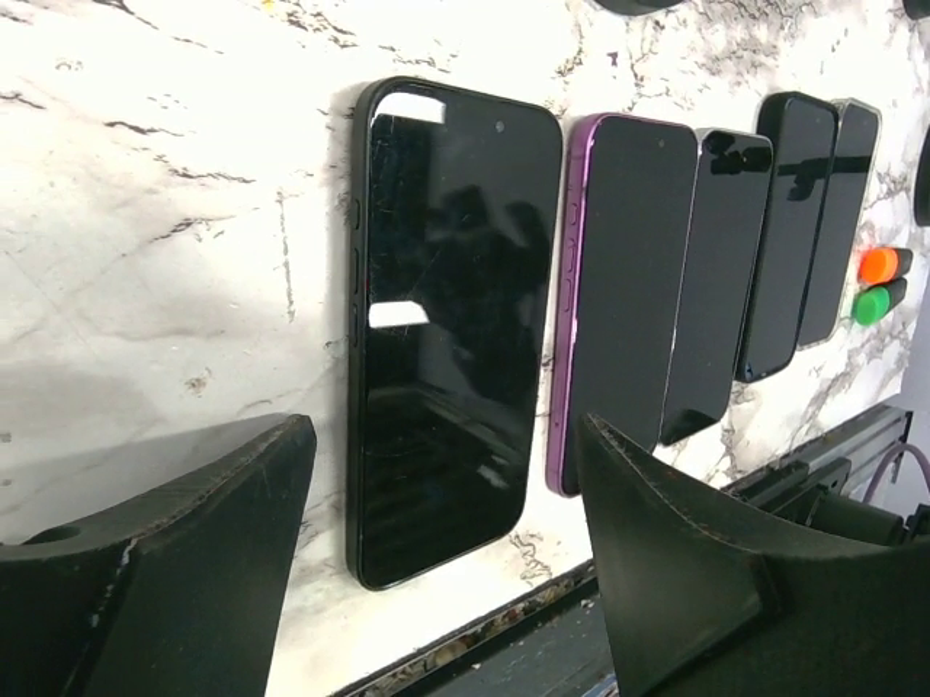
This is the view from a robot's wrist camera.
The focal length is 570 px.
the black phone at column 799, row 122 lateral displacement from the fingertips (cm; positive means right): +17.4
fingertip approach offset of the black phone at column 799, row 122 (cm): 19.3
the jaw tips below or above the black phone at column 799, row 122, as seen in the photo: below
